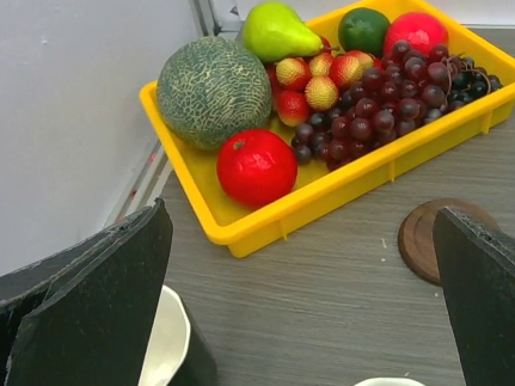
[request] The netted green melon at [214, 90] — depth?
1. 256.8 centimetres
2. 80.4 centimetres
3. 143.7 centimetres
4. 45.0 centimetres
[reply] 4
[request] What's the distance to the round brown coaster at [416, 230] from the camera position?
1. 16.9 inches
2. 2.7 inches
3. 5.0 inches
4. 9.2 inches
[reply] 1
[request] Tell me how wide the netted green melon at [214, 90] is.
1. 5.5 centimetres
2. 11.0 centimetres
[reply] 2
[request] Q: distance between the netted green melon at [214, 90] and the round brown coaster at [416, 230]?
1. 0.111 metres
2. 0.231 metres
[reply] 2
